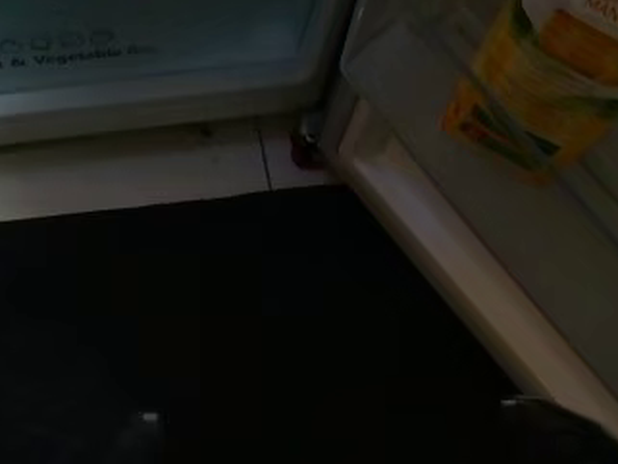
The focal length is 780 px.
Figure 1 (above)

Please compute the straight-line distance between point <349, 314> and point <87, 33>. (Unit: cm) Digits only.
33.2

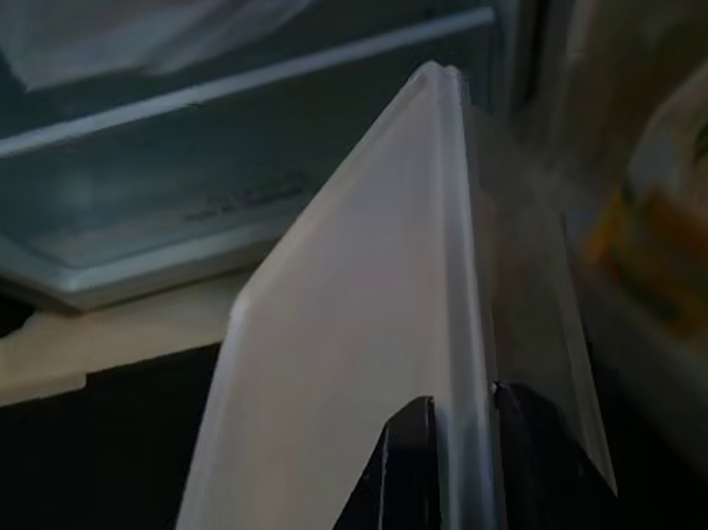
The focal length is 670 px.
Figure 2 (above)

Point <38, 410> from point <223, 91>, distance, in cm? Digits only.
45.2

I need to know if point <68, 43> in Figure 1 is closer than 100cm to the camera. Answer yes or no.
yes

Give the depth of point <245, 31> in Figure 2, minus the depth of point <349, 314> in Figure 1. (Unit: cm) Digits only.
-26.8

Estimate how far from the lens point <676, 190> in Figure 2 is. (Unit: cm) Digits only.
21.5

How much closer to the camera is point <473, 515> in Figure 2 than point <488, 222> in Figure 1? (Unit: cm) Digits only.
33.2

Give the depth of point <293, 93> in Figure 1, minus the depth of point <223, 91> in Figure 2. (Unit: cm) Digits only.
28.5

